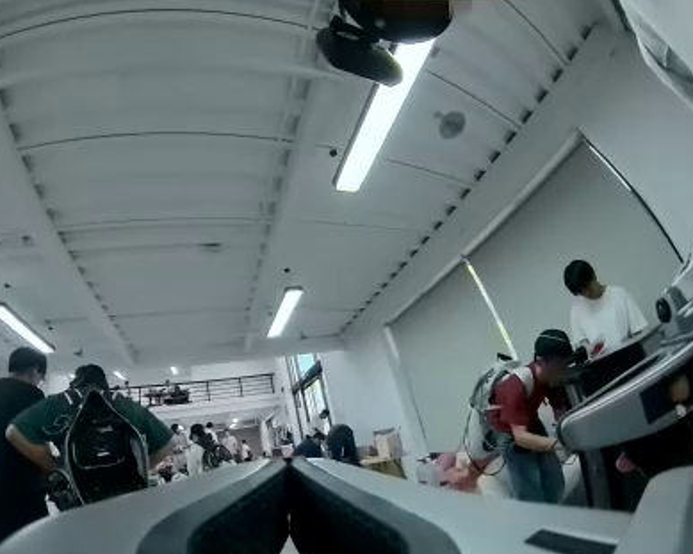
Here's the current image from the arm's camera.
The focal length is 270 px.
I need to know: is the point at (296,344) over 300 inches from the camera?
No
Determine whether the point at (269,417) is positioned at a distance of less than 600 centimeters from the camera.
Yes
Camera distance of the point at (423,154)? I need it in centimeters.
Around 222 centimeters
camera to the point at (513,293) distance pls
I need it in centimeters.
Around 265 centimeters
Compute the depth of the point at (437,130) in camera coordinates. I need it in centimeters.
Around 207 centimeters
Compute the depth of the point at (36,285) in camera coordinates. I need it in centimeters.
Around 159 centimeters
